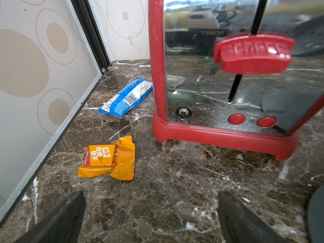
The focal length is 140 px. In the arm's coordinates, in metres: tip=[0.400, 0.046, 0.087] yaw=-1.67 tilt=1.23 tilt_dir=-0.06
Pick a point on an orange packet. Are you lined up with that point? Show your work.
Orange packet: at (108, 158)
Where the gripper would land, going straight down: (160, 220)
Gap right in the image ≈ -0.067 m
Gap up in the image ≈ 0.067 m
Image right, in the arm's axes = (cos(yaw), sin(yaw)) = (cos(-1.67), sin(-1.67)) = (-0.099, -0.995)
Image up, in the arm's axes = (-sin(yaw), cos(yaw)) = (0.995, -0.099)
Move = gap right · image right + gap up · image up = -0.067 · (-0.099, -0.995) + 0.067 · (0.995, -0.099) = (0.073, 0.060) m
Goal = tip + move = (0.400, 0.046) + (0.073, 0.060) = (0.473, 0.106) m
Distance to move = √(0.073² + 0.060²) = 0.094 m
Lined up (within 0.02 m)? 0.094 ≥ 0.02, so no
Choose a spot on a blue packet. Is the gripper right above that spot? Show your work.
Blue packet: at (126, 98)
Where the gripper would land, going straight down: (160, 220)
Gap right in the image ≈ -0.052 m
Gap up in the image ≈ 0.183 m
Image right, in the arm's axes = (cos(yaw), sin(yaw)) = (cos(-1.67), sin(-1.67)) = (-0.099, -0.995)
Image up, in the arm's axes = (-sin(yaw), cos(yaw)) = (0.995, -0.099)
Move = gap right · image right + gap up · image up = -0.052 · (-0.099, -0.995) + 0.183 · (0.995, -0.099) = (0.187, 0.034) m
Goal = tip + move = (0.400, 0.046) + (0.187, 0.034) = (0.587, 0.080) m
Distance to move = √(0.187² + 0.034²) = 0.190 m
Lined up (within 0.02 m)? 0.190 ≥ 0.02, so no
